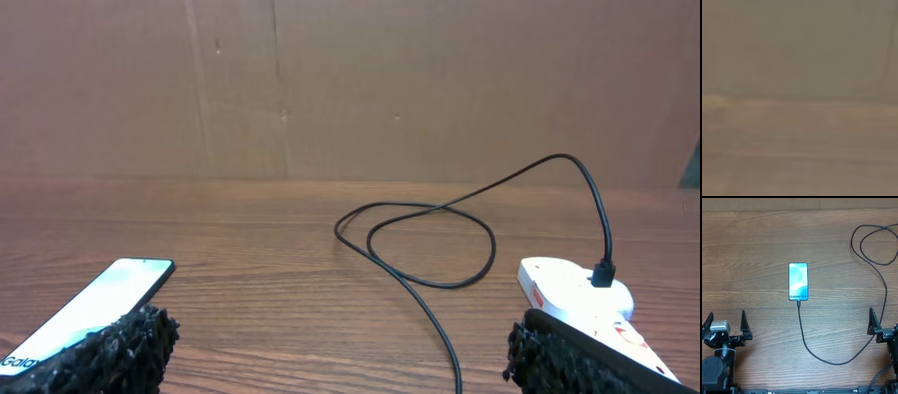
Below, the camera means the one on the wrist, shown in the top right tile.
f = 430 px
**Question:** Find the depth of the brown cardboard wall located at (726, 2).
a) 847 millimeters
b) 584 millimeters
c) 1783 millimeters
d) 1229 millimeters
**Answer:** b

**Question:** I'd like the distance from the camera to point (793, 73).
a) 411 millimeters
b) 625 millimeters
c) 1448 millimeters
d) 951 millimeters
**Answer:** b

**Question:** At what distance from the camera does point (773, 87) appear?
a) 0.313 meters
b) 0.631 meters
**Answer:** b

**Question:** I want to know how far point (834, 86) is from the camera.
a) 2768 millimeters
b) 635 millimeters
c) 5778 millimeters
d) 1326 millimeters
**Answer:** b

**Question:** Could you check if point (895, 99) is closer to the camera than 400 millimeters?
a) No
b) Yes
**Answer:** a

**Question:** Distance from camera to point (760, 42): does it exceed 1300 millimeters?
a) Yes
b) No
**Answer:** b

